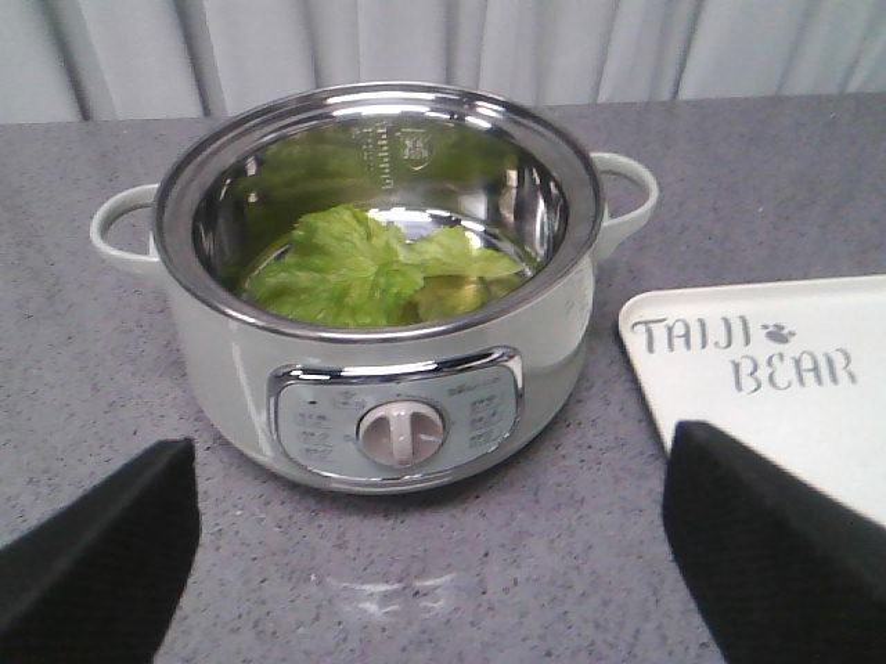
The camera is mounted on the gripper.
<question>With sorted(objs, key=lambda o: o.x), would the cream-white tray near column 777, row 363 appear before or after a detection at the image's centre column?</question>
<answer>After</answer>
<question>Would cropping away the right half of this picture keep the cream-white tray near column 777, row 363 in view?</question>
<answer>No</answer>
